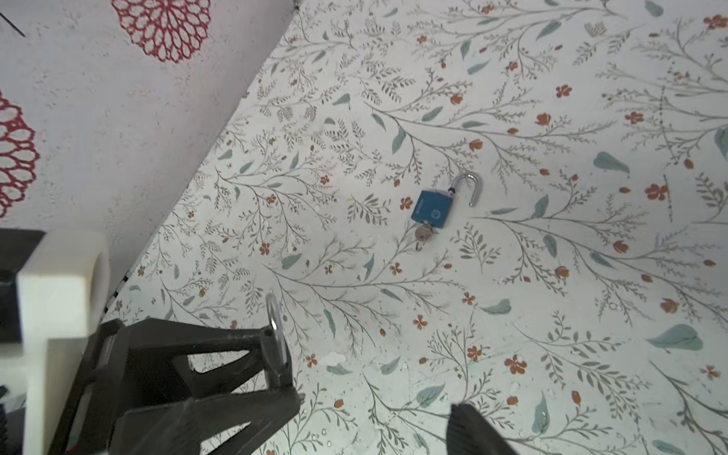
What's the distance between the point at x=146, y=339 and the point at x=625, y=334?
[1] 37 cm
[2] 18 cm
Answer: [1]
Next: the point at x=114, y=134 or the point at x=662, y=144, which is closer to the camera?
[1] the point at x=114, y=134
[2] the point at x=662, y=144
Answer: [2]
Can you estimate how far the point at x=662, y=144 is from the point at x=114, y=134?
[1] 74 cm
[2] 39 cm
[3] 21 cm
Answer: [1]
